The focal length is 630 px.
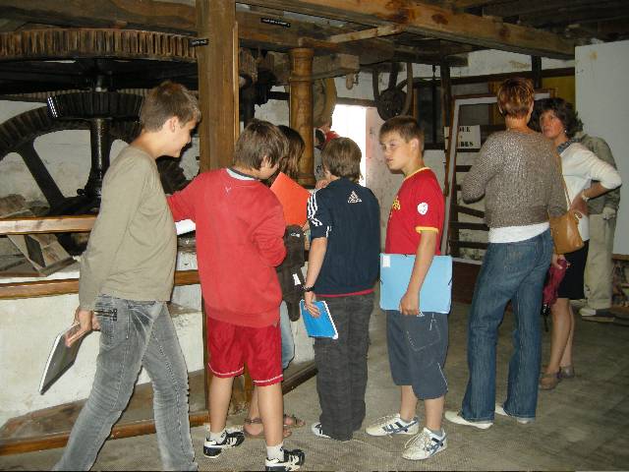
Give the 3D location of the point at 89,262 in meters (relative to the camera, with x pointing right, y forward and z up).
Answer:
(-0.78, 2.18, -0.09)

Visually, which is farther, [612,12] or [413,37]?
[413,37]

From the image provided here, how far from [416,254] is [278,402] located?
2.93ft

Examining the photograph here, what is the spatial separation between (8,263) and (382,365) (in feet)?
8.65

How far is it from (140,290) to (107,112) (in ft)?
5.47

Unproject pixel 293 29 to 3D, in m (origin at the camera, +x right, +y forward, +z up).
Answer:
(-0.17, 5.00, 1.64)

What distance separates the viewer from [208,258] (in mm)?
2619

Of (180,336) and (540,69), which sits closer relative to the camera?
(180,336)

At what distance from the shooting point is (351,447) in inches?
122

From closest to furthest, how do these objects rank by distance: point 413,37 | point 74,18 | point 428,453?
point 428,453 → point 74,18 → point 413,37

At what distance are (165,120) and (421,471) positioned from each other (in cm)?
189

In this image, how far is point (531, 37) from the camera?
5.55m

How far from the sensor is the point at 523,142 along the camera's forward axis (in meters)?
2.99

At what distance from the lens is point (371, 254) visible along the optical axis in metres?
2.99

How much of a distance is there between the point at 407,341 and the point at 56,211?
10.1ft

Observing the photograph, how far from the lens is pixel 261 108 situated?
752cm

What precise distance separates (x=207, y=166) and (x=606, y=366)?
305cm

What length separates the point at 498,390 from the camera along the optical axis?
12.8 feet

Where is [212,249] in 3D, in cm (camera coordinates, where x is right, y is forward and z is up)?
(-42, 260, -5)

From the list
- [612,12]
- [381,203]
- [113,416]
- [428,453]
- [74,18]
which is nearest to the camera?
[113,416]

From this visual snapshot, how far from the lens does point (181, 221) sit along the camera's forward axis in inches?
111

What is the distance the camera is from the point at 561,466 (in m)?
2.89

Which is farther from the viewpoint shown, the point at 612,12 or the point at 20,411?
the point at 612,12
